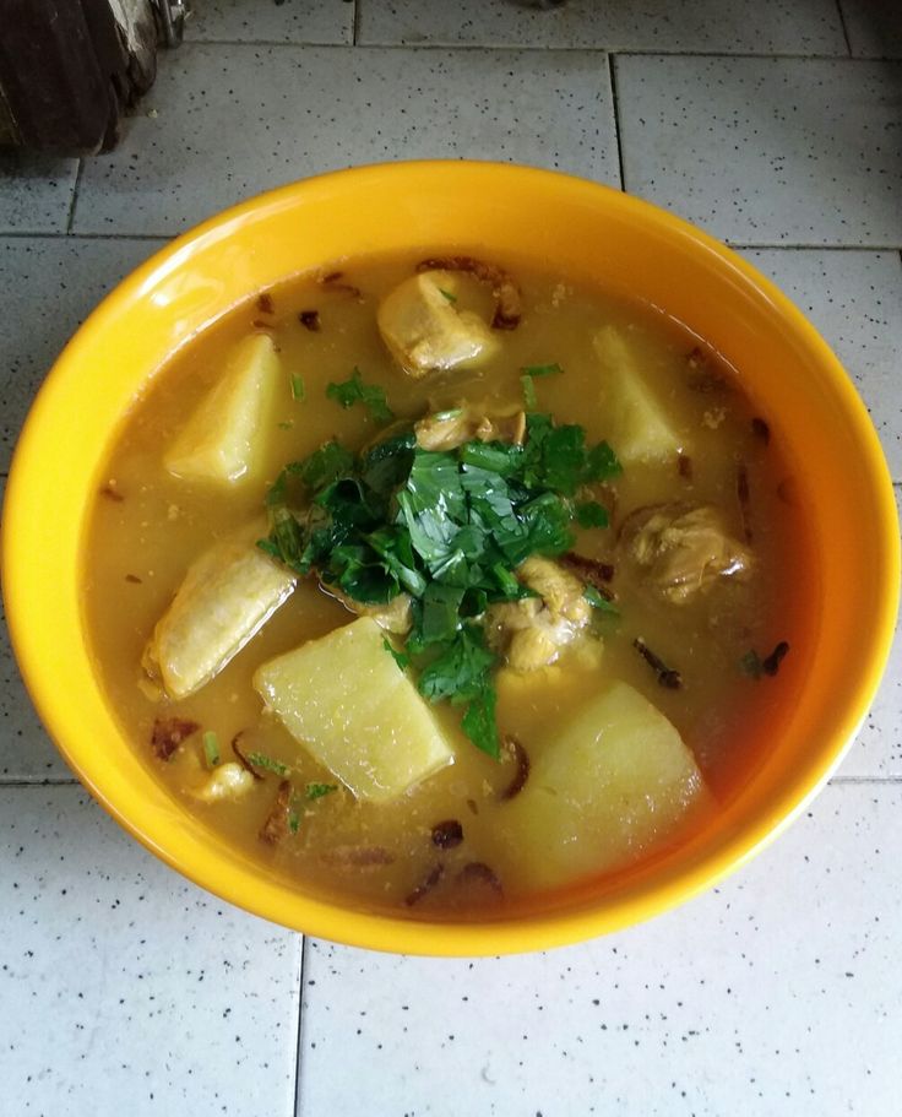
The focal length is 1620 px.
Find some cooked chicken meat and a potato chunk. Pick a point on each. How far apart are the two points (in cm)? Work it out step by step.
Cooked chicken meat: at (683, 549), depth ≈ 35.2 cm
Potato chunk: at (603, 790), depth ≈ 33.5 cm
Gap in the image plane ≈ 5.3 cm
Depth gap = 35.2 - 33.5 = 1.7 cm
Total distance = sqrt(gap in the image plane^2 + depth gap^2) = sqrt(5.3^2 + 1.7^2) = 5.6 cm
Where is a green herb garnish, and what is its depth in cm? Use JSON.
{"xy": [439, 540], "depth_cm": 35.1}
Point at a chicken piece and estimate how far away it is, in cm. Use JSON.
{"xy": [215, 613], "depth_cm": 34.5}
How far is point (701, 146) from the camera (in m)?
0.46
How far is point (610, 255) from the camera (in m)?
0.39
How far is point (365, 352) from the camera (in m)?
0.39
